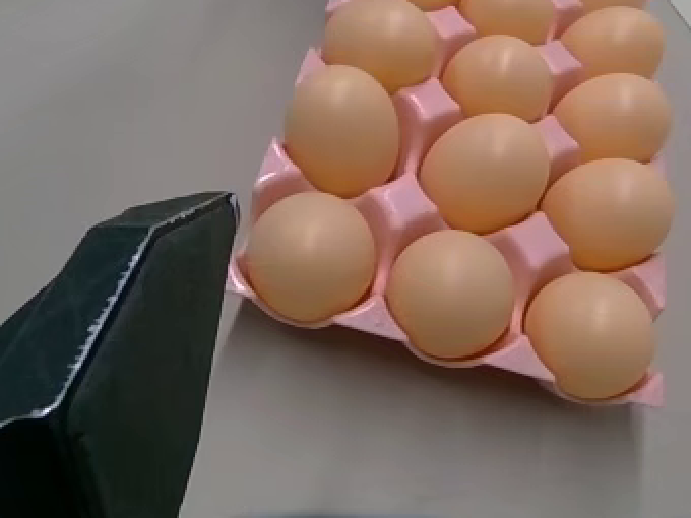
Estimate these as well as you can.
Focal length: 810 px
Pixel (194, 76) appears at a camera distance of 322mm.
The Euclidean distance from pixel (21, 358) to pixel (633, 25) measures 302mm.
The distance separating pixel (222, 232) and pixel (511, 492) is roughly 167mm.
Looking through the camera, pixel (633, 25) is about 312mm away.
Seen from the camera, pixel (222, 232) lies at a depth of 100mm.
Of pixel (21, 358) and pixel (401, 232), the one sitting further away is pixel (401, 232).
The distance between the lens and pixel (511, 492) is 237mm.
